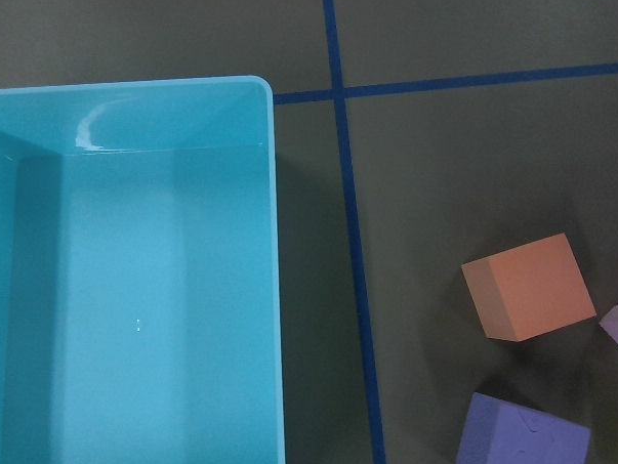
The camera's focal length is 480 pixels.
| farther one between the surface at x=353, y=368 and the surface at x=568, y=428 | surface at x=353, y=368 |
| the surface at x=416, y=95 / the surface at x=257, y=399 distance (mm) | 295 |
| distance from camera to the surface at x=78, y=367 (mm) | 380 |
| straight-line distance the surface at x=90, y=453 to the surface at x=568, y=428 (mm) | 353 |
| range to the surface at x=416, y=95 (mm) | 428 |
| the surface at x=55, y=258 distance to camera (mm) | 395 |
